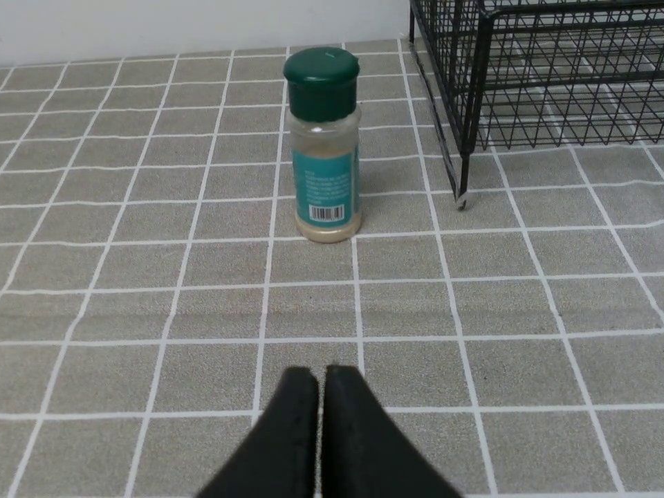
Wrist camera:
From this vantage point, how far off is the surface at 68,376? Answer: 0.327 metres.
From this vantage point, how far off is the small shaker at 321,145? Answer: 0.346 metres.
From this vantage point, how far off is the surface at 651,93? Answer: 0.513 metres.
